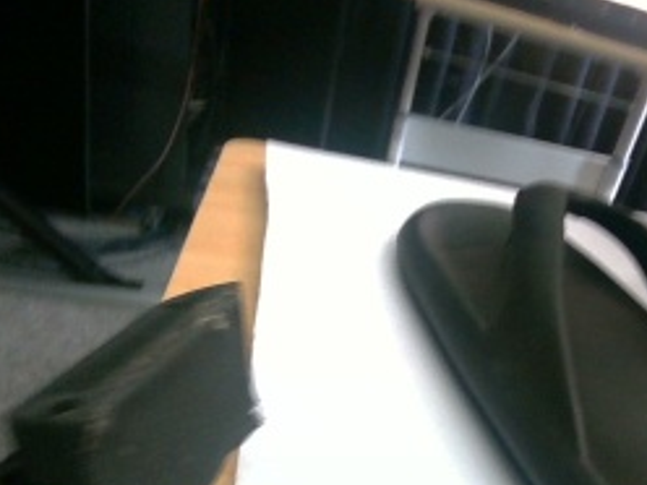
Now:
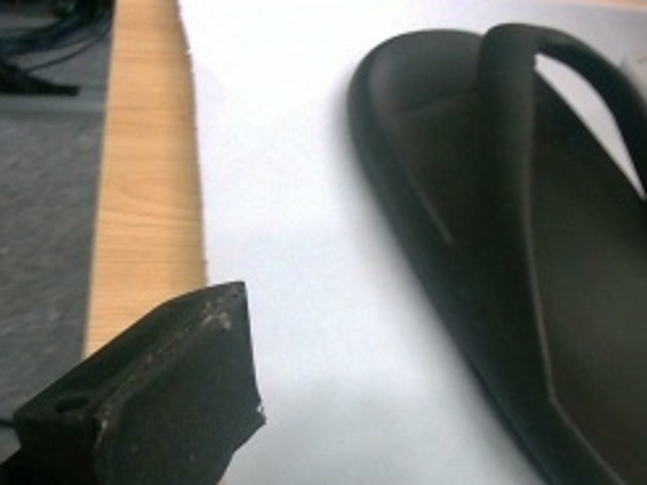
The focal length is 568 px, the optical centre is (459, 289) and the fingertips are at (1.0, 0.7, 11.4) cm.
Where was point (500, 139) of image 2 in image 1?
[534, 249]
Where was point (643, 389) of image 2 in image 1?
out of view
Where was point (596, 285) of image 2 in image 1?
[627, 387]
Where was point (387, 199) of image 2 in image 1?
[427, 309]
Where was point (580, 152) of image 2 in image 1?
[610, 296]
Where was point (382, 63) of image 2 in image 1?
[431, 215]
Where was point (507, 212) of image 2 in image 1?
[543, 300]
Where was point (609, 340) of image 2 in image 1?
[641, 428]
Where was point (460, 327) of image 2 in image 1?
[490, 403]
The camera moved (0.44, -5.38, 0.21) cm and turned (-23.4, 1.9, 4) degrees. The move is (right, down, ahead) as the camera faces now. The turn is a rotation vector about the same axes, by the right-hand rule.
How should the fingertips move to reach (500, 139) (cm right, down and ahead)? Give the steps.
Match in image 1: (534, 249)
Lens distortion: small
Without the rotation = (534, 249) rotated by (23.4, -1.9, -4) degrees = (511, -10)
Disparity in y = -10 − 139 = -149 px
Pixels from centre = -10 − 289 = -299 px
Depth = (focal length × move down − pixels from centre × move ahead) ÷ disparity = (568 × (-5.38) − (-299) × 0.21) ÷ (-149) = (-3055.84 − (-62.79)) ÷ (-149) = -2993.05 ÷ (-149) = 20.1 cm
Right of the camera = (x − centre x) × depth ÷ focal length = (500 − 459) × 20.1 ÷ 568 = 1.5 cm
Down from the camera = (y − centre y) × depth ÷ focal length = (139 − 289) × 20.1 ÷ 568 = -5.3 cm
Offset = (right, down, depth) − fingertips = (1.5, -5.3, 20.1) − (1.0, 0.7, 11.4) = (0.5, -6.0, 8.7) cm
Would the fingertips close on that exact spot? no
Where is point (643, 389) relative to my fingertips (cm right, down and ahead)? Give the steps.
Match in image 1: out of view, so can't triangulate
Depth by eye ≈ 18.3 cm
Right of the camera = (x − centre x) × depth ÷ focal length = (643 − 459) × 18.3 ÷ 568 = 5.9 cm
Down from the camera = (y − centre y) × depth ÷ focal length = (389 − 289) × 18.3 ÷ 568 = 3.2 cm
Offset = (right, down, depth) − fingertips = (5.9, 3.2, 18.3) − (1.0, 0.7, 11.4) = (4.9, 2.5, 6.9) cm
Would the fingertips close on that exact spot? no
